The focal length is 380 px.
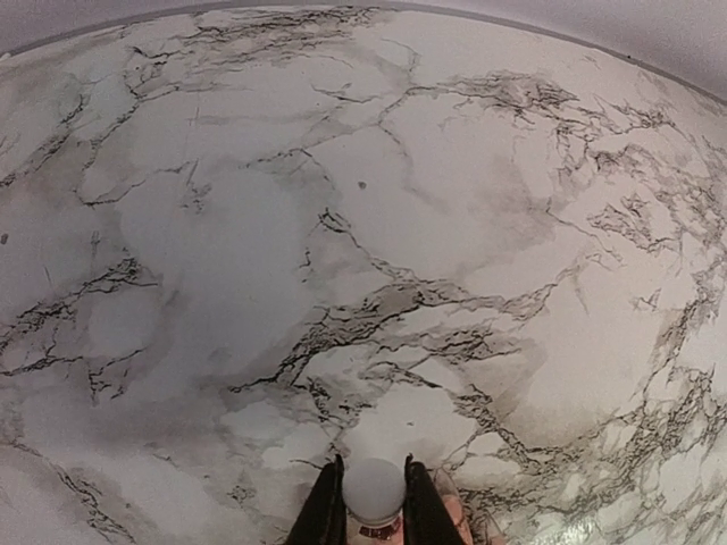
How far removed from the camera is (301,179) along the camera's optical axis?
6.46 inches

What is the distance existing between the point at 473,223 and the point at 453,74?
97mm

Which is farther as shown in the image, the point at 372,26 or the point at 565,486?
the point at 372,26

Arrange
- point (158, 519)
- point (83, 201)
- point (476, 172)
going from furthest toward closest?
1. point (476, 172)
2. point (83, 201)
3. point (158, 519)

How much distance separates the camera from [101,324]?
0.131m

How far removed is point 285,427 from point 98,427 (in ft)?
0.261

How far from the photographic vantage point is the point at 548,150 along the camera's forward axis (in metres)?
0.203

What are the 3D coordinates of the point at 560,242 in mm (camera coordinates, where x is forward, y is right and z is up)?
(188, 102, 20)

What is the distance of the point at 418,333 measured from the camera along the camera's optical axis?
6.27 inches

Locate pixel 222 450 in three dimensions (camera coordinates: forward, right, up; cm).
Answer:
(13.1, -5.7, -6.6)

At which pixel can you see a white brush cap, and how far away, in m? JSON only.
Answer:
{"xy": [375, 492], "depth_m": 0.075}

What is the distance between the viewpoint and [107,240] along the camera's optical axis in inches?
5.46

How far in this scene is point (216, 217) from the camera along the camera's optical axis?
152mm

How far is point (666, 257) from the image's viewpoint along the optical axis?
0.687 ft

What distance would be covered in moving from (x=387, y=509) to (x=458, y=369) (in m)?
0.096

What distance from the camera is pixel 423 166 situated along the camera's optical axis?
0.179m

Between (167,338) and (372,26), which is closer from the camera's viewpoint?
(167,338)
